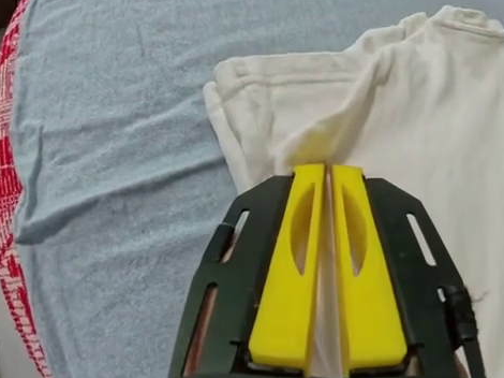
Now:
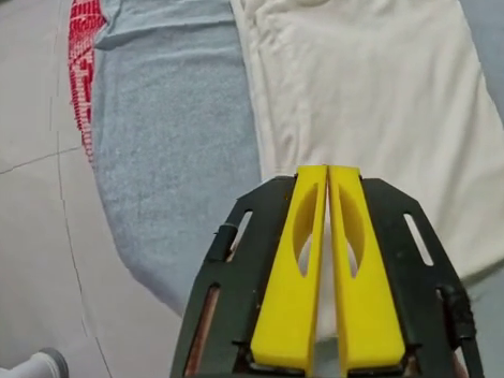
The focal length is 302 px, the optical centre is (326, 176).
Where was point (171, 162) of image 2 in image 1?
out of view
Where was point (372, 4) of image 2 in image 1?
[428, 86]
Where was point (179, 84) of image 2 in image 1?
[160, 302]
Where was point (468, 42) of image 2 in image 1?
out of view
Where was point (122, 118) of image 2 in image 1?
[93, 367]
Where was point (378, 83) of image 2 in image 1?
[459, 232]
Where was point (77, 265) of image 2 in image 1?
hidden
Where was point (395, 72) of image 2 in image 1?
[476, 202]
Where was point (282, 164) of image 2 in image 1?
out of view
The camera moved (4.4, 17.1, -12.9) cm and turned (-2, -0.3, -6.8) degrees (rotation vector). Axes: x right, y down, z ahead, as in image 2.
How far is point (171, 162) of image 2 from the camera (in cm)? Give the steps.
Same point in image 1: out of view, so can't triangulate
Depth by eye ≈ 28.7 cm
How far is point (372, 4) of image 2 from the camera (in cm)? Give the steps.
Same point in image 1: (428, 86)
Lens distortion: too large to triangulate
Depth by eye ≈ 41.0 cm
